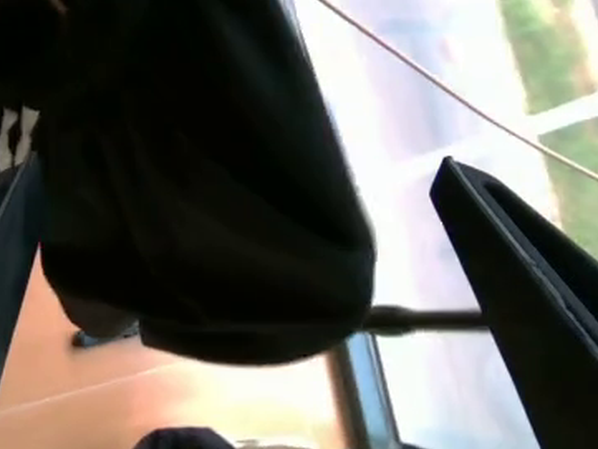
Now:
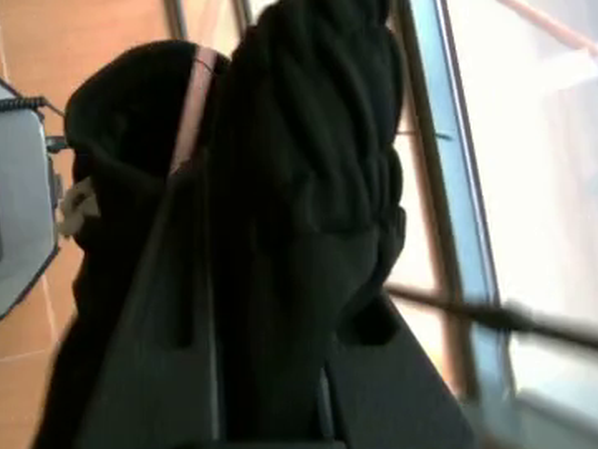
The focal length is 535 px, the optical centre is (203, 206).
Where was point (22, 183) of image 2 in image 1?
out of view
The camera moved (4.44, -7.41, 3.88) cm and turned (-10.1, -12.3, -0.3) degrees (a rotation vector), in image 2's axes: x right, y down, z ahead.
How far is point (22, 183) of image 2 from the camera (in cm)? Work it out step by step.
Same point in image 1: out of view, so can't triangulate
Estimated depth ~ 96.9 cm
